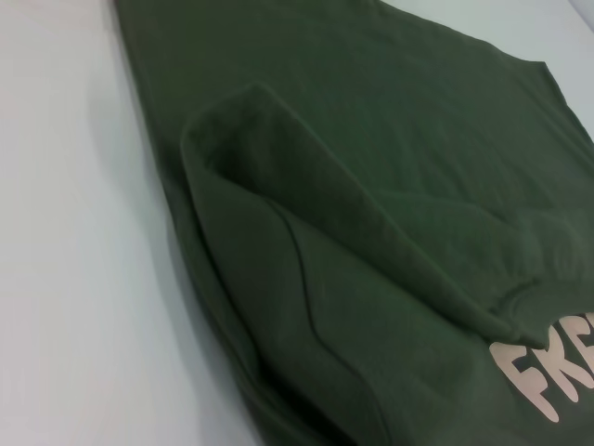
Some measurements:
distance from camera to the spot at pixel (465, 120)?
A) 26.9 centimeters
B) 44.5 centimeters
B
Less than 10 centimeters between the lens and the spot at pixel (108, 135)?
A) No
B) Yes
A
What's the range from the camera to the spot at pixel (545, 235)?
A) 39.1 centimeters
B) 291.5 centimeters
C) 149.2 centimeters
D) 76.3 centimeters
A
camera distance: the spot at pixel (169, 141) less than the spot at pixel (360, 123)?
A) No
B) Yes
B
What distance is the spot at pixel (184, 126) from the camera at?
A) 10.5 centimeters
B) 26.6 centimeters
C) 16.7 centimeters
B
